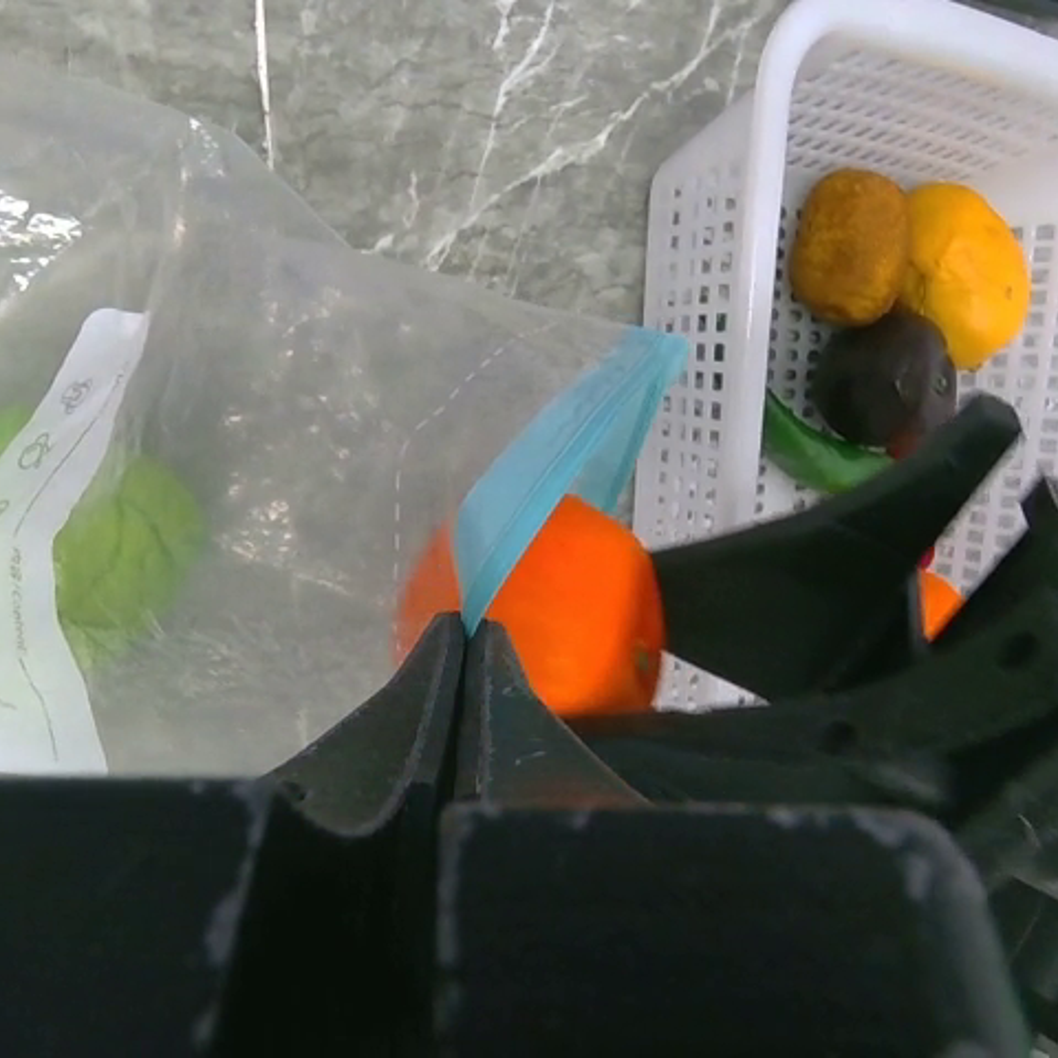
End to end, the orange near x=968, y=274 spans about 0.081 m.
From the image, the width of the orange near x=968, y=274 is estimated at 0.054 m.
